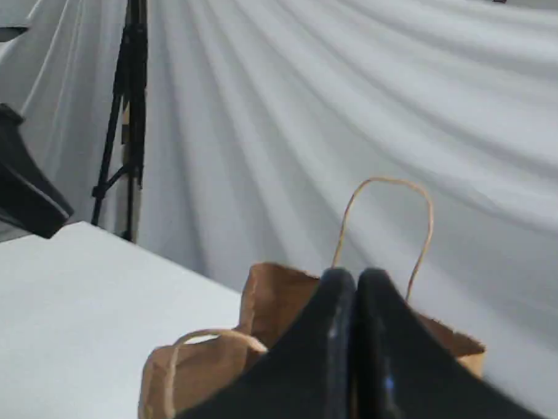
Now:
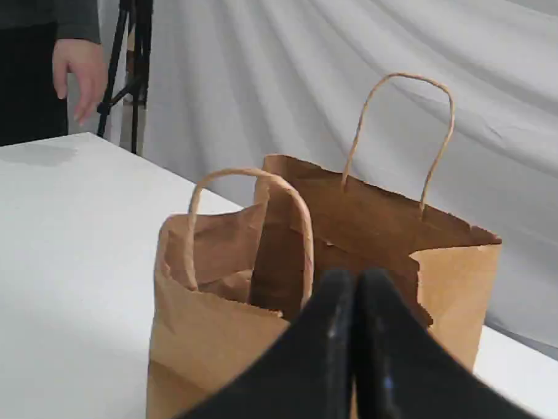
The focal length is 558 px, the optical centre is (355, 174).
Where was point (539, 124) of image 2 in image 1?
[527, 188]
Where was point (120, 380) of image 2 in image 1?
out of view
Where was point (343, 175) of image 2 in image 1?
hidden
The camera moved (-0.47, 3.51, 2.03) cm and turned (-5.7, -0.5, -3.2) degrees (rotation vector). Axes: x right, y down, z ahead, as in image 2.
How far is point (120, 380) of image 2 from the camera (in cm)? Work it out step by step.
Match in image 1: out of view, so can't triangulate
Estimated depth ≈ 55.6 cm
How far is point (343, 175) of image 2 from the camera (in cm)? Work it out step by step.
Match in image 1: hidden, so can't triangulate
Estimated depth ≈ 47.0 cm
